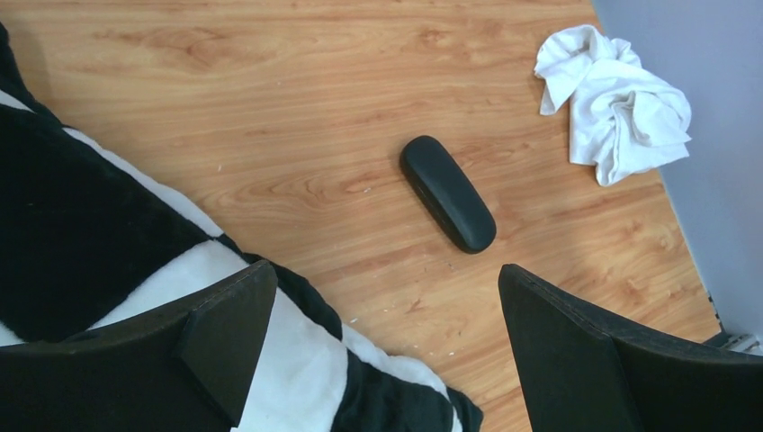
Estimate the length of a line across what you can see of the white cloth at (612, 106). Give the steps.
Real size ≈ 25.3 cm
Opposite edges: (566, 30), (651, 168)
Size in the image = √((651 − 566)² + (168 − 30)²) = 162 px
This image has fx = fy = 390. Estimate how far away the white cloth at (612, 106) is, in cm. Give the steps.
Distance = focal length × real size / size in the image = 390 × 25.3 / 162 = 60.9 cm
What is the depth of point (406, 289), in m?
0.46
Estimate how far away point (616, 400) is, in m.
0.07
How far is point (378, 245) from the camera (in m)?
0.46
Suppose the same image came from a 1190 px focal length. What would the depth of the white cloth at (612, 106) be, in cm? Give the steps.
Distance = focal length × real size / size in the image = 1190 × 25.3 / 162 = 185.8 cm
